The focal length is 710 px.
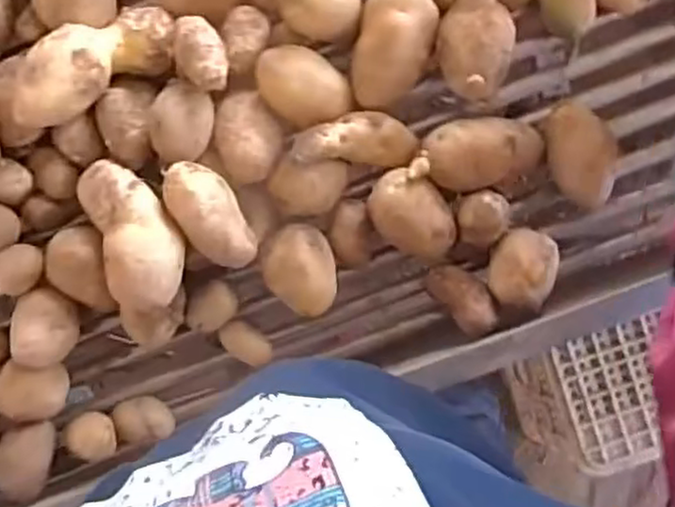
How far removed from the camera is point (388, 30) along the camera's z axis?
0.597m

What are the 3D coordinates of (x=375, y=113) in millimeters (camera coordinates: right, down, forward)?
(33, -121, 619)

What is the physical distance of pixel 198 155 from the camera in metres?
0.601

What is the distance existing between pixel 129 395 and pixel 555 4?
20.55 inches

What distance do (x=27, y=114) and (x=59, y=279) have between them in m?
0.141

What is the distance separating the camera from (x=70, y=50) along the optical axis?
0.563 meters

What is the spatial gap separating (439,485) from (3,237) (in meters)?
0.471

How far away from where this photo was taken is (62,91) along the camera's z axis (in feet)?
1.852

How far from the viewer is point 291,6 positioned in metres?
0.586

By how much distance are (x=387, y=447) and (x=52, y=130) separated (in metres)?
0.461

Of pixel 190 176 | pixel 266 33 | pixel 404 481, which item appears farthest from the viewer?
pixel 266 33

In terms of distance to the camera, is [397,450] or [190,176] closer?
[397,450]

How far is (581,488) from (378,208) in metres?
1.126

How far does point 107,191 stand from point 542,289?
368mm

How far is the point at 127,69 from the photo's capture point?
0.610 m

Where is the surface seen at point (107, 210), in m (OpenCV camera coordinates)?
(-0.185, -0.034, 0.567)

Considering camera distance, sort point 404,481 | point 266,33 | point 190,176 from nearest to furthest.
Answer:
1. point 404,481
2. point 190,176
3. point 266,33

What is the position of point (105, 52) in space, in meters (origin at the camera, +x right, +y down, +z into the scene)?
(-0.195, -0.169, 0.594)

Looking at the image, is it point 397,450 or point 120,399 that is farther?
point 120,399

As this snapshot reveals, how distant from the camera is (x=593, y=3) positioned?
62.9 cm

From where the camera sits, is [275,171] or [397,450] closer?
[397,450]

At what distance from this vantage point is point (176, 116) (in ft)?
1.924

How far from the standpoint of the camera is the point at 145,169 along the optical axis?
615mm
